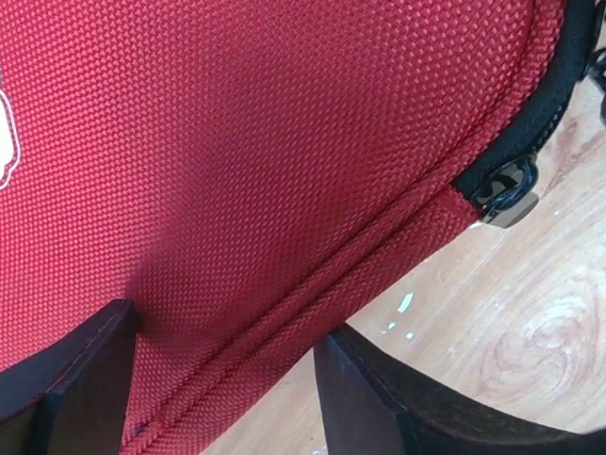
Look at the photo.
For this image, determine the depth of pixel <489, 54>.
9.4 cm
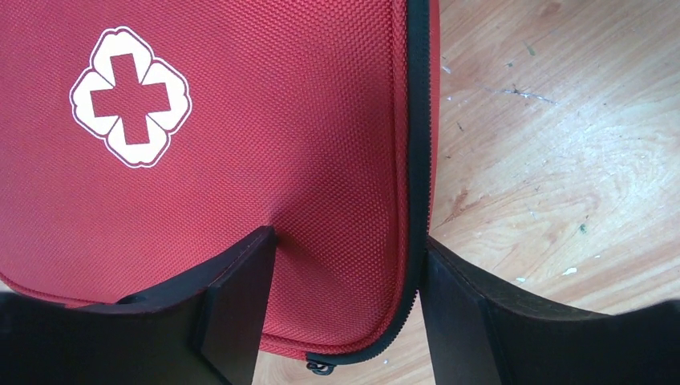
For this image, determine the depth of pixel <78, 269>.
18.3 cm
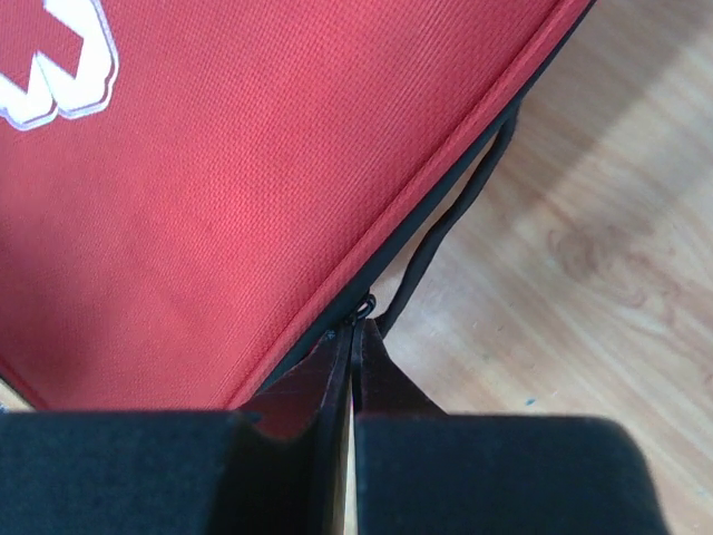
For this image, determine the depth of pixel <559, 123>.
17.5 cm
